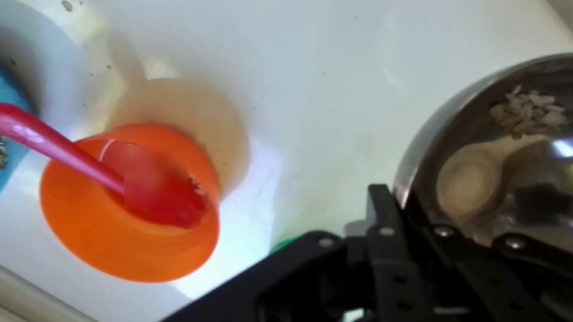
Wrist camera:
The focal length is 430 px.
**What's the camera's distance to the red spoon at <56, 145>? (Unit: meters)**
I'd estimate 0.256m.

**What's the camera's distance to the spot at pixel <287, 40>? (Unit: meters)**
I'd estimate 0.264m.

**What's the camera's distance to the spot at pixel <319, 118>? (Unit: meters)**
I'd estimate 0.287m.

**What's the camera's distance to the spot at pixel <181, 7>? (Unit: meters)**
I'd estimate 0.264m.

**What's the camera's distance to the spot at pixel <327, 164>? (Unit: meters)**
I'd estimate 0.303m.

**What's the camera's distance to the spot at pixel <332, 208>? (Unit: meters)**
I'd estimate 0.322m.

